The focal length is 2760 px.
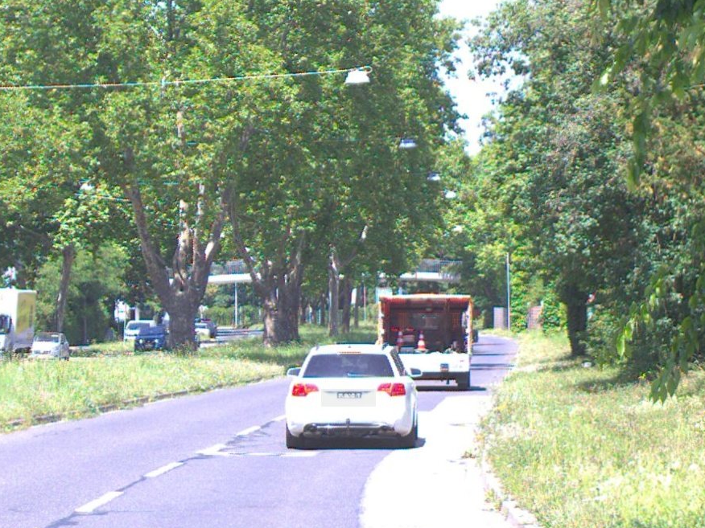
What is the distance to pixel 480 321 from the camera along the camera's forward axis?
2741 inches

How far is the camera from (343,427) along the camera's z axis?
36.1 meters

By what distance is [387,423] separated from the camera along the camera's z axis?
36.1m

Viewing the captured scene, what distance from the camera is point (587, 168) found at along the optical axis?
4861cm

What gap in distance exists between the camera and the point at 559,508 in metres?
22.6

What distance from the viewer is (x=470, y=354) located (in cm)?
6813

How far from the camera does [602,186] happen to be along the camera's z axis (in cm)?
4974

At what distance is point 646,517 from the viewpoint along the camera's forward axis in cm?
1933

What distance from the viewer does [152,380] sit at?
56490 millimetres
